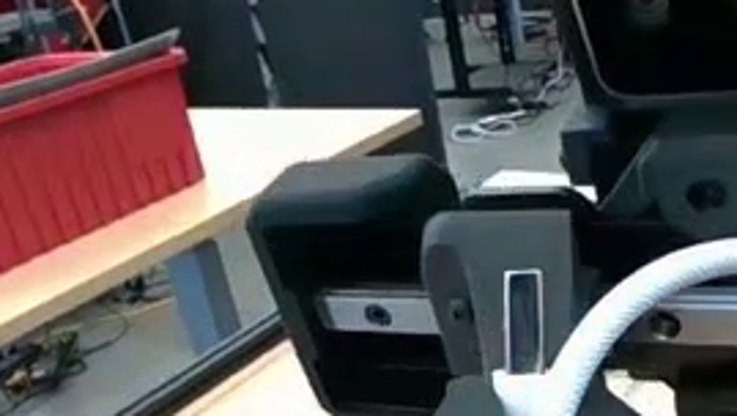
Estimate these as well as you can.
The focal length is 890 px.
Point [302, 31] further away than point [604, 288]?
Yes
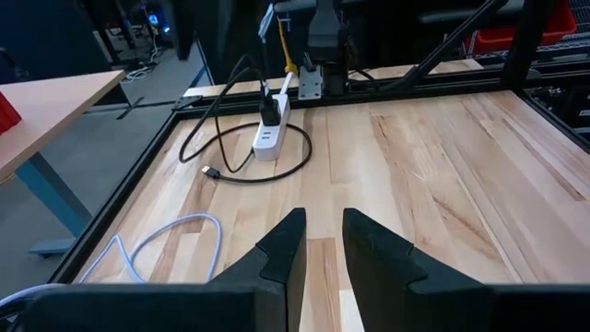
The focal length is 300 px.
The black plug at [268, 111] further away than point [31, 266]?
No
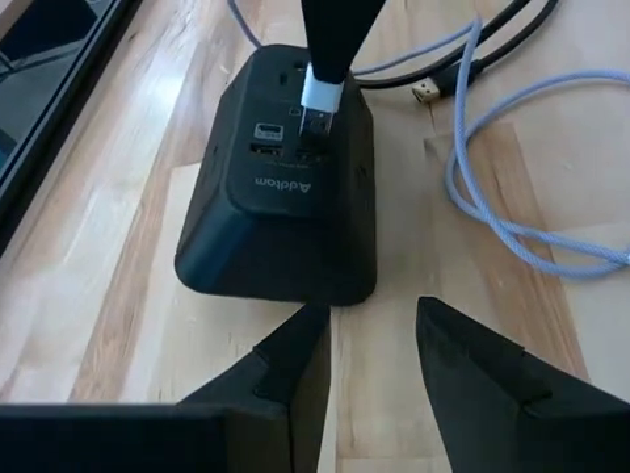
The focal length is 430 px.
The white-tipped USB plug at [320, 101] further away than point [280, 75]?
No
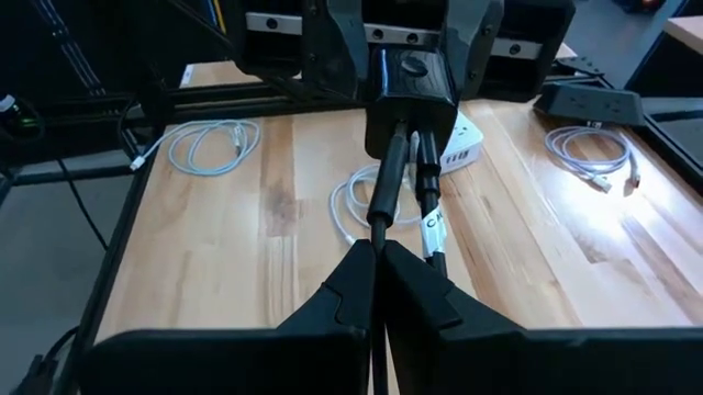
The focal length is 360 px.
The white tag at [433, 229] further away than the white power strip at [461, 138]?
No
